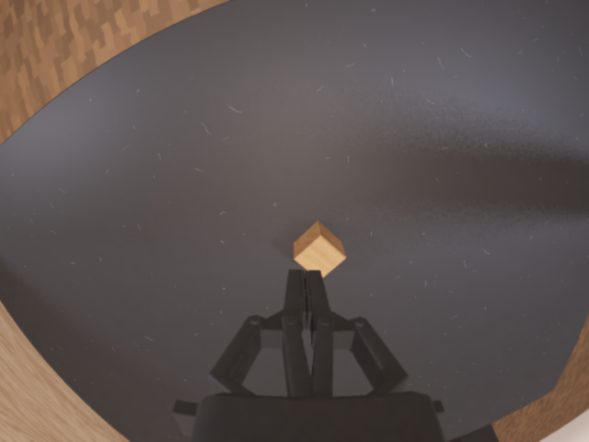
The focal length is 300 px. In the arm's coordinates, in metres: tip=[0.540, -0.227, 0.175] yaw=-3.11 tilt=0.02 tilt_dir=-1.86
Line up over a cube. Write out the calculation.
Cube: pixel (318, 250)
Going straight down, the gripper lands at: (299, 210)
Gap right in the image ≈ 0.016 m
Gap up in the image ≈ -0.022 m
Image right, in the arm's axes = (cos(yaw), sin(yaw)) = (cos(-3.11), sin(-3.11)) = (-1.000, -0.032)
Image up, in the arm's axes = (-sin(yaw), cos(yaw)) = (0.032, -1.000)
Move = gap right * image right + gap up * image up = 0.016 * (-1.000, -0.032) + (-0.022) * (0.032, -1.000) = (-0.017, 0.021) m
New position = tip + move = (0.540, -0.227) + (-0.017, 0.021) = (0.523, -0.206) m
Distance to move = sqrt((-0.017)^2 + 0.021^2) = 0.027 m
Lined up to begin with (within 0.02 m)? 0.027 >= 0.02, so no
